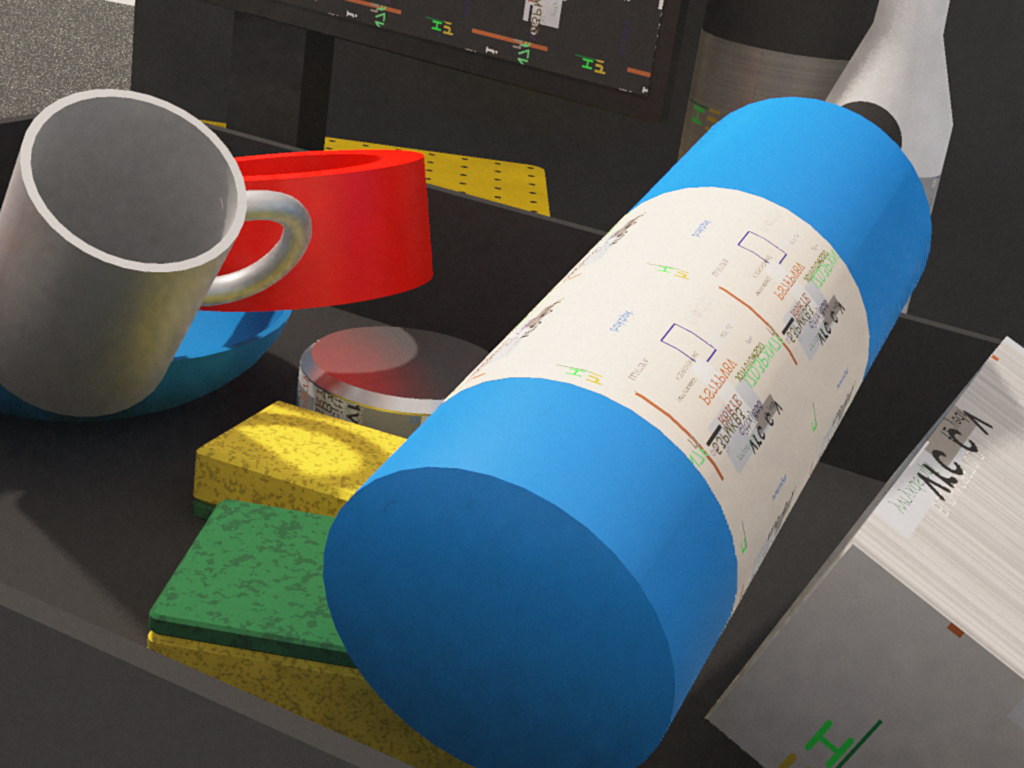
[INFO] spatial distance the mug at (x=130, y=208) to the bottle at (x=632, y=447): 26.2 cm
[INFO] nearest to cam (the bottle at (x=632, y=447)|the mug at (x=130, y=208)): the bottle
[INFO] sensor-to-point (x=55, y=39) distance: 470.2 cm
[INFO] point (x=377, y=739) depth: 40.1 cm
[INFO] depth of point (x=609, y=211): 117.4 cm
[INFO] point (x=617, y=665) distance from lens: 32.8 cm
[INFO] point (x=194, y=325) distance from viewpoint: 66.7 cm
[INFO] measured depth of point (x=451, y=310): 72.3 cm
